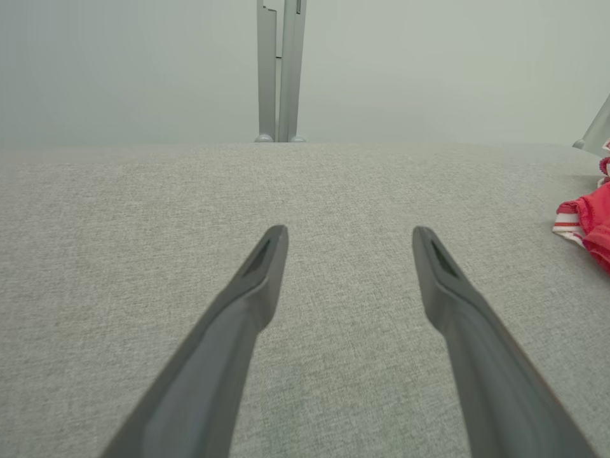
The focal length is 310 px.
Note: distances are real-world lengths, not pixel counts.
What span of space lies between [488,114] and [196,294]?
84.1 cm

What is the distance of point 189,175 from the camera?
0.28 m

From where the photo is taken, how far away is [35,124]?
55.2cm

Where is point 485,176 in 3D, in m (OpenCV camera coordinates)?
(0.203, -0.059, 0.325)

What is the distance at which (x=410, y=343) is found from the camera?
0.17 m

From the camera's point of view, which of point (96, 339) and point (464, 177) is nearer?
point (96, 339)

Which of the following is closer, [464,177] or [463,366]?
[463,366]

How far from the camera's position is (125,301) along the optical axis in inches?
6.85

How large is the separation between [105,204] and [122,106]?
423 mm

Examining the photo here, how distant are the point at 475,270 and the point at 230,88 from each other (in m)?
0.54

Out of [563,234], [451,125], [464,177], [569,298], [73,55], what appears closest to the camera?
[569,298]

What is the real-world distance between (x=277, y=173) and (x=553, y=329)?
0.798 feet

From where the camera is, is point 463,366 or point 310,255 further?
point 310,255

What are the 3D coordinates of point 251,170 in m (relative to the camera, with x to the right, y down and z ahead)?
(-0.049, -0.056, 0.295)

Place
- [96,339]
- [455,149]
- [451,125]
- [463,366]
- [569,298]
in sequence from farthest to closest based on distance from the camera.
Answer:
[451,125] > [455,149] > [569,298] > [96,339] > [463,366]

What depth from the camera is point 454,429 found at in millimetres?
136

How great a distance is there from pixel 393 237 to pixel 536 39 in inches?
30.14

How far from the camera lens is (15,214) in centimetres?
22.3

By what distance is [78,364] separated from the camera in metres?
0.15

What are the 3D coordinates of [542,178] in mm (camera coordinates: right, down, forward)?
(291, -62, 343)

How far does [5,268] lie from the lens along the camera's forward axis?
0.19 m

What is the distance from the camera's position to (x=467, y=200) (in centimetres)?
27.7

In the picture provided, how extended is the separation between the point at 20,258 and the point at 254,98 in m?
0.50
